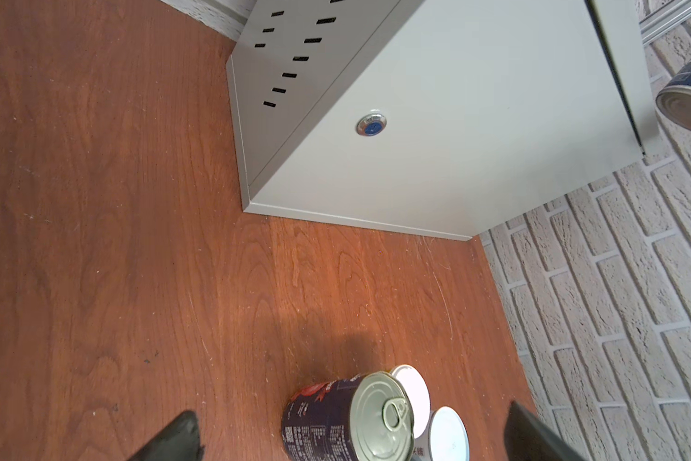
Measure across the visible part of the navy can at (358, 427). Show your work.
Real span ≈ 12.3 cm
Edges: (281, 429), (412, 426)
Span in pixels = √((412 − 281)² + (429 − 426)²) = 131 px
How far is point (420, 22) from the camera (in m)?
0.197
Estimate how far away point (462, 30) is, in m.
0.208
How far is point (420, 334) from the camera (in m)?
0.495
